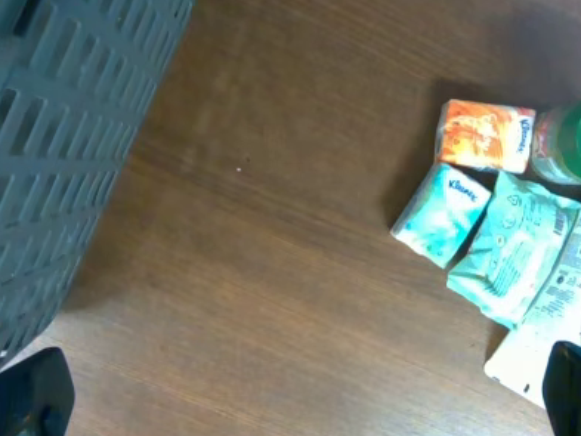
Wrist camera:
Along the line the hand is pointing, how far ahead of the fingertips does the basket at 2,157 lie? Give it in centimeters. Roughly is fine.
11 cm

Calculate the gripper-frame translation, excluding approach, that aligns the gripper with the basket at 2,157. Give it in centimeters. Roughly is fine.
left: 13 cm and up: 0 cm

